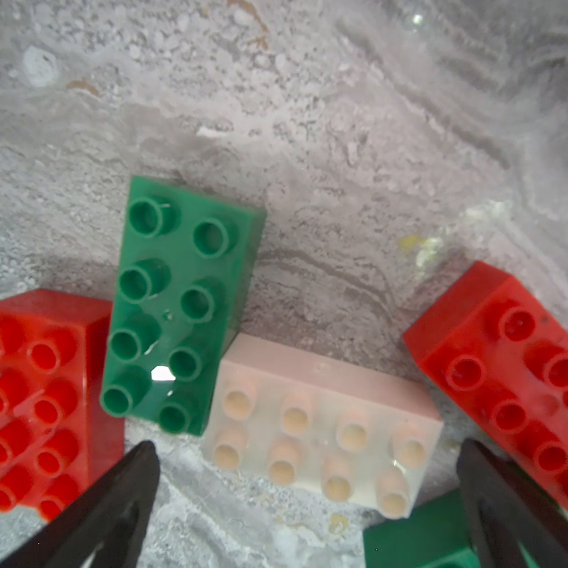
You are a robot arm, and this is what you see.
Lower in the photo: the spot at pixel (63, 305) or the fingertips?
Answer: The fingertips
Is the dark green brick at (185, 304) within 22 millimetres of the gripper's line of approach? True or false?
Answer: False
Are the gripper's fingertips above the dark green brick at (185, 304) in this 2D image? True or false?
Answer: False
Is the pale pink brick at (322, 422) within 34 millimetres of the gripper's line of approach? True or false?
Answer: True
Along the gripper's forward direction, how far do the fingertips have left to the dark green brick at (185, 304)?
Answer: Around 7 millimetres
